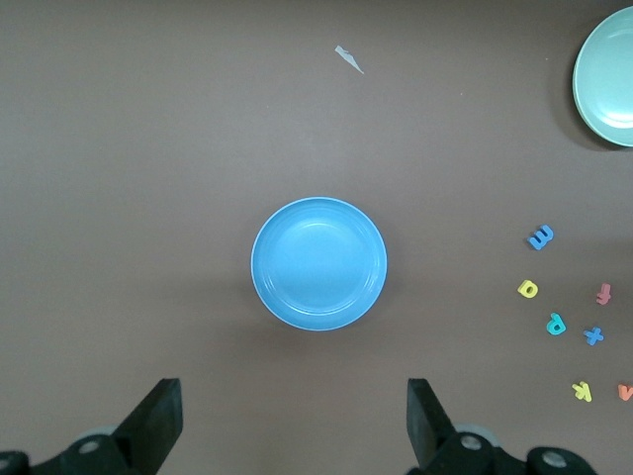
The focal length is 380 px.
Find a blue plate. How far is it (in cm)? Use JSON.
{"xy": [319, 252], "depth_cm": 57.7}
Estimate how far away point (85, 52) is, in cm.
53.6
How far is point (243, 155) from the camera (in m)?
0.562
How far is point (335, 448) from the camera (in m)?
0.618
